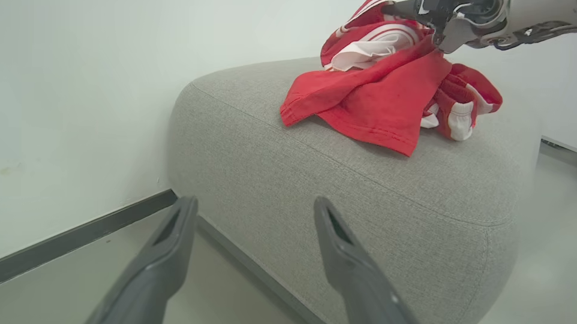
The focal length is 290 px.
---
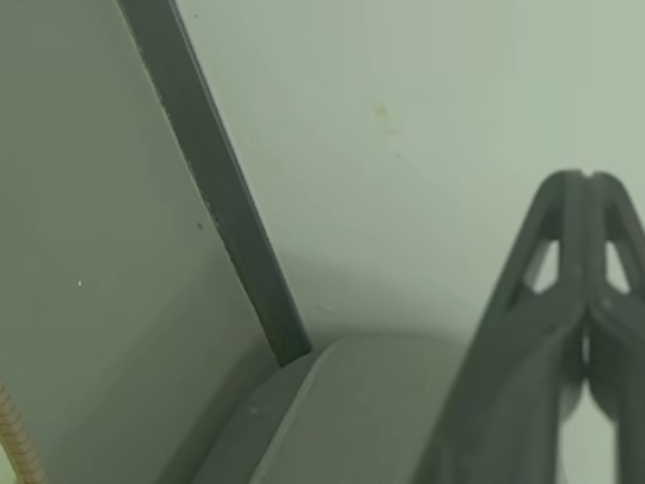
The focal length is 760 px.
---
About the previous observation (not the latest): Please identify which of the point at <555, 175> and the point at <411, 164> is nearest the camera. point at <411, 164>
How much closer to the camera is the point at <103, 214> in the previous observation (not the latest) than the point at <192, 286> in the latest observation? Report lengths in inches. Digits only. 10.9
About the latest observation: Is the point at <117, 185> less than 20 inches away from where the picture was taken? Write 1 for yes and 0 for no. 0
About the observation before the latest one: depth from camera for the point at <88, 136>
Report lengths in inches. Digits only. 19.6
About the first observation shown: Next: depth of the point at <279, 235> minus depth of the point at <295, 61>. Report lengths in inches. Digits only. -9.9
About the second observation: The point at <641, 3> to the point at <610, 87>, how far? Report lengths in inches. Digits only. 3.2
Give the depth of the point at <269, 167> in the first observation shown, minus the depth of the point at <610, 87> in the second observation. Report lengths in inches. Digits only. -7.7
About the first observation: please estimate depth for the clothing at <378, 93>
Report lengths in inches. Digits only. 14.9
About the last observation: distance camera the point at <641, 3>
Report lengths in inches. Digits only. 21.7
